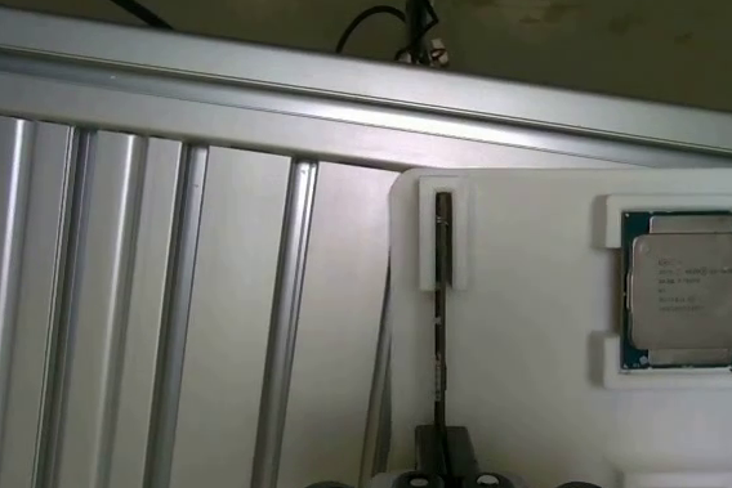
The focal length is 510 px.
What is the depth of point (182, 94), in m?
0.184
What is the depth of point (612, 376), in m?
0.171
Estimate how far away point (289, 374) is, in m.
0.186
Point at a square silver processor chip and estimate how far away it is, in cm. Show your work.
Position in the image: (693, 281)
Edge pixels: (693, 233), (693, 350)
Size in pixels = 350 - 233 = 117 px
True size ≈ 3.9 cm
Distance = focal length · true size / size in pixels = 510 · 3.9 / 117 = 17.0 cm
